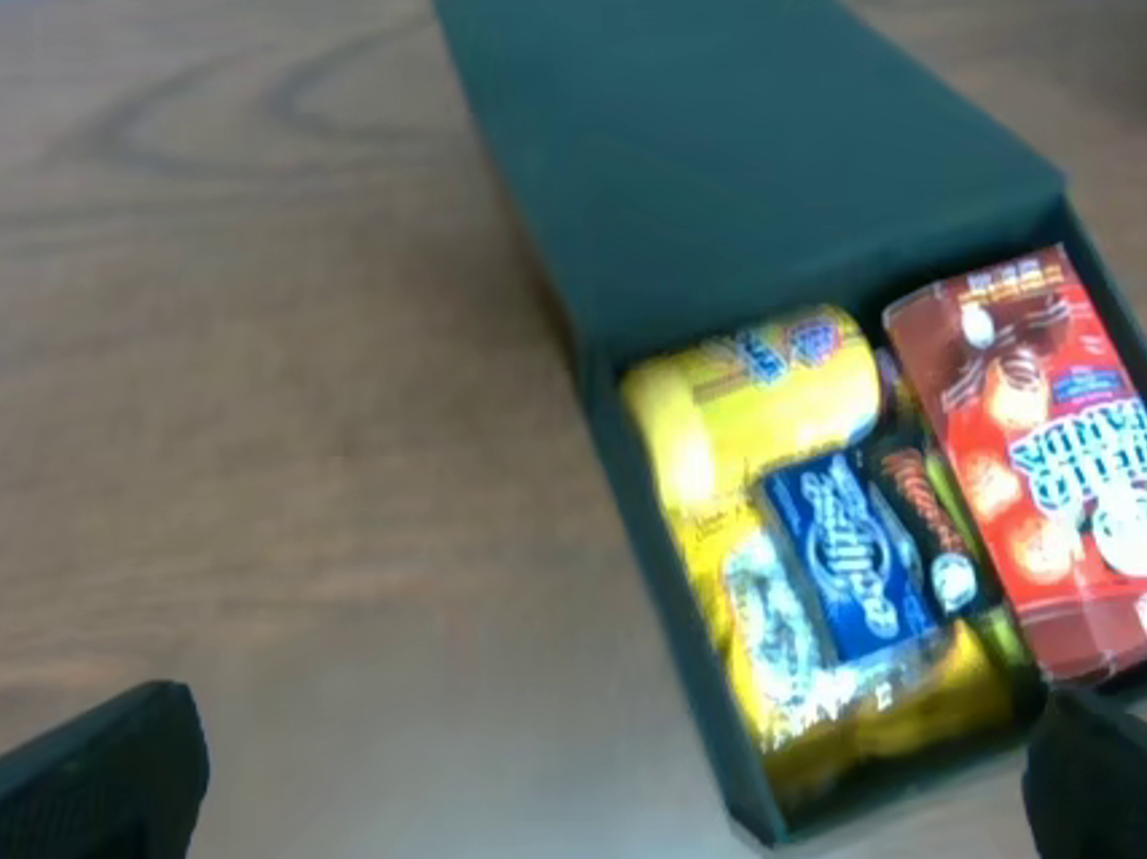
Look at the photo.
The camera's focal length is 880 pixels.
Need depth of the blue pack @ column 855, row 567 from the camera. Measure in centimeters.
Roughly 31.3cm.
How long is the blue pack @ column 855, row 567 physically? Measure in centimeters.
Roughly 7.3cm.
